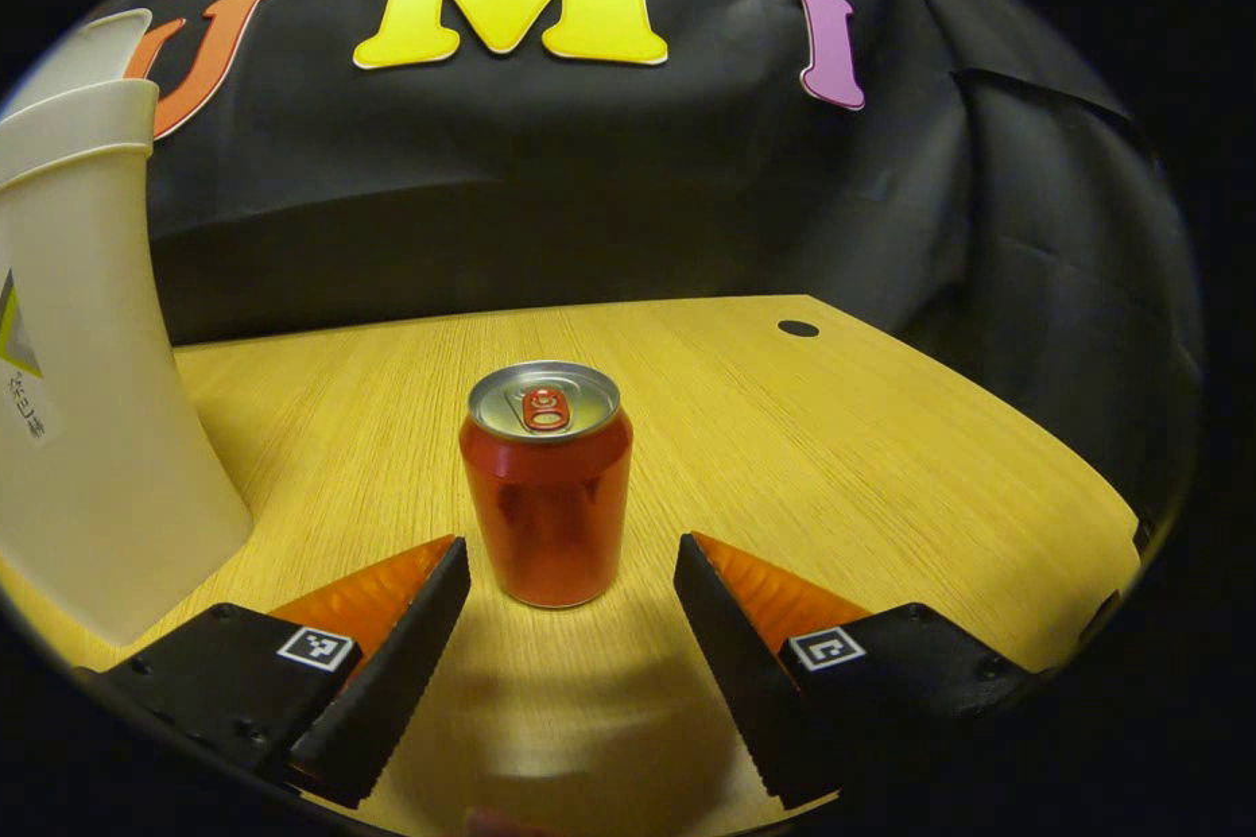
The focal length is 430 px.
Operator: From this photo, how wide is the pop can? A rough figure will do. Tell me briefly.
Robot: 5cm or so.
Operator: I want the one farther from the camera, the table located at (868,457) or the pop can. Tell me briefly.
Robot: Looks like the table.
